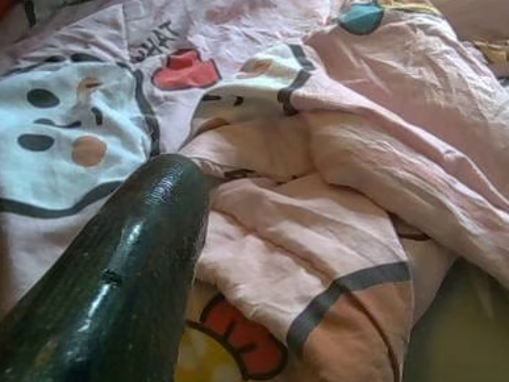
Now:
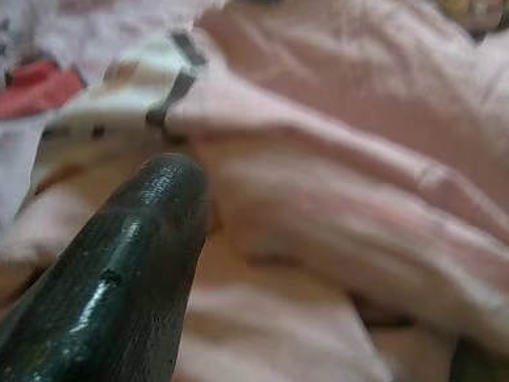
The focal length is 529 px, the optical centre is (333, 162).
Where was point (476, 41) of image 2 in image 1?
[508, 83]
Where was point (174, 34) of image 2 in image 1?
[291, 46]
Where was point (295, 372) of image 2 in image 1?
[352, 244]
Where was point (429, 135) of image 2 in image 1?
[455, 132]
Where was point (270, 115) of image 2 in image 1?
[356, 103]
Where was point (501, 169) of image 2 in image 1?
[498, 159]
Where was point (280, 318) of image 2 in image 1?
[347, 217]
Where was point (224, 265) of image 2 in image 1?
[315, 187]
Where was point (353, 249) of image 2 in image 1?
[396, 186]
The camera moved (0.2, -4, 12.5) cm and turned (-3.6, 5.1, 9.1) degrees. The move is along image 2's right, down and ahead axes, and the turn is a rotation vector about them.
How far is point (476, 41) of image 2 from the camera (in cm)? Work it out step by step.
In image 1: (508, 83)
Lens distortion: small
Corrected for the turn = (508, 83) rotated by (3.6, -5.1, -9.1) degrees = (442, 28)
Disparity in x = 442 − 476 = -34 px
Pixels from centre = 442 − 333 = 109 px
Depth = (focal length × move right − pixels from centre × move ahead) / disparity = (529 × 0.2 − 109 × 12.5) / (-34) = (105.8 − 1362.5) / (-34) = -1256.7 / (-34) = 37.0 cm
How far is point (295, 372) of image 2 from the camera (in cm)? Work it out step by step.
In image 1: (352, 244)
Lens distortion: small
Corrected for the turn = (352, 244) rotated by (3.6, -5.1, -9.1) degrees = (315, 210)
Disparity in y = 210 − 372 = -162 px
Pixels from centre = 210 − 162 = 48 px
Depth = (focal length × move down − pixels from centre × move ahead) / disparity = (529 × (-4) − 48 × 12.5) / (-162) = (-2116 − 600) / (-162) = -2716 / (-162) = 16.8 cm
